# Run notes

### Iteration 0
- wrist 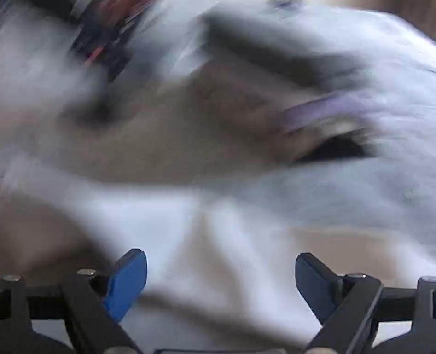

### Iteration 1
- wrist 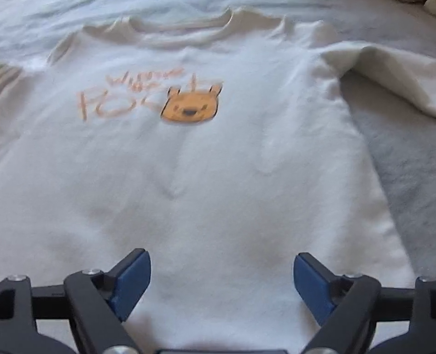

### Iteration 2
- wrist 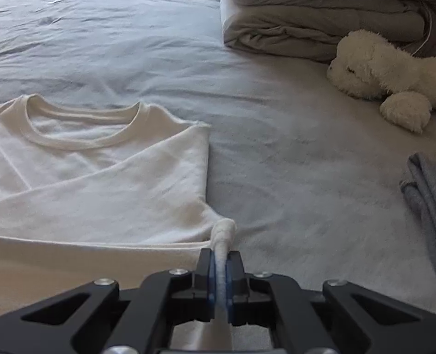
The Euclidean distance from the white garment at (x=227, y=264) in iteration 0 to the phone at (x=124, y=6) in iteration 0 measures 287 mm.
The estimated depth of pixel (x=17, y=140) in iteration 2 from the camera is 315 mm.
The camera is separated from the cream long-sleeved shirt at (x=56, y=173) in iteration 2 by 289 mm.
